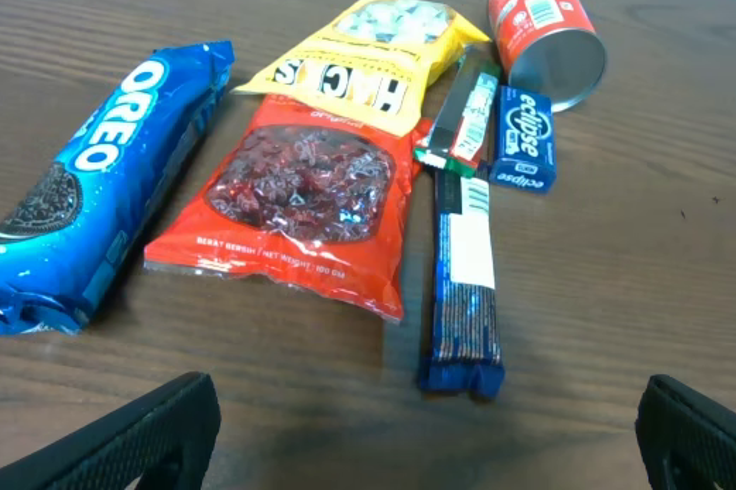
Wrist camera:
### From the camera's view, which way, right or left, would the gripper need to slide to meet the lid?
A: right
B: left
A: right

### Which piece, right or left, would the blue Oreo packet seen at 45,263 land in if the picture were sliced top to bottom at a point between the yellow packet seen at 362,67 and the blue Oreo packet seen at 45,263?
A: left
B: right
A: left

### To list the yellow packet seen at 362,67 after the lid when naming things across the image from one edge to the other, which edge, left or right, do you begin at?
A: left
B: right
B: right

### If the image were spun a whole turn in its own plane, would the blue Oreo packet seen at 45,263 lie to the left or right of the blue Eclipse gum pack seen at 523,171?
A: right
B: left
B: left

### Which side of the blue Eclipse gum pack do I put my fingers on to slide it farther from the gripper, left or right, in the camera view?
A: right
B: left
B: left

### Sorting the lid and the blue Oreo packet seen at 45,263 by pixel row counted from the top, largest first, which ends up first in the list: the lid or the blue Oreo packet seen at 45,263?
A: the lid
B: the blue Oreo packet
B: the blue Oreo packet

